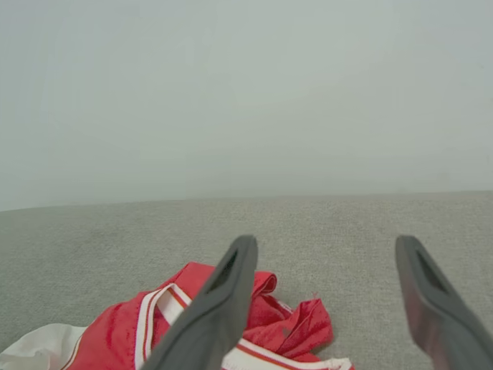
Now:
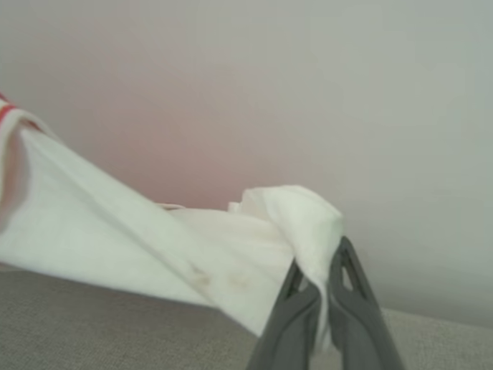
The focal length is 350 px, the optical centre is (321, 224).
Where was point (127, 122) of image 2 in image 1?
[266, 117]
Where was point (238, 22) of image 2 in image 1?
[337, 40]
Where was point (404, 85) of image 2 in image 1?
[436, 57]
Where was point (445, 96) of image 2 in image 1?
[461, 59]
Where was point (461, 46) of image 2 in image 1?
[464, 27]
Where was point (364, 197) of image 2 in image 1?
[421, 141]
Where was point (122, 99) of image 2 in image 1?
[264, 102]
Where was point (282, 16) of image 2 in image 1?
[361, 32]
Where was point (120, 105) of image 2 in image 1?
[262, 107]
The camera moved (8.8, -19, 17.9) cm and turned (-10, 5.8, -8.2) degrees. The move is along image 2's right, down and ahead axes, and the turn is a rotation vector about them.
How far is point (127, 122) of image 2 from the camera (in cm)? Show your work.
Match in image 1: (266, 117)
Lens distortion: small
With the camera's turn undone = (266, 117) rotated by (10, -5.8, 8.2) degrees = (246, 32)
Disparity in x = 246 - 127 = 119 px
Pixels from centre = 246 - 321 = -75 px
Depth = (focal length × move right - pixels from centre × move ahead) / disparity = (350 × 8.8 - (-75) × 17.9) / 119 = (3080 - (-1342.5)) / 119 = 4422.5 / 119 = 37.2 cm
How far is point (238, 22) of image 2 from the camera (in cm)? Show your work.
Match in image 1: (337, 40)
Lens distortion: small
With the camera's turn undone = (337, 40) rotated by (10, -5.8, 8.2) degrees = (335, -44)
Disparity in x = 335 - 238 = 97 px
Pixels from centre = 335 - 321 = 14 px
Depth = (focal length × move right - pixels from centre × move ahead) / disparity = (350 × 8.8 - 14 × 17.9) / 97 = (3080 - 250.6) / 97 = 2829.4 / 97 = 29.2 cm
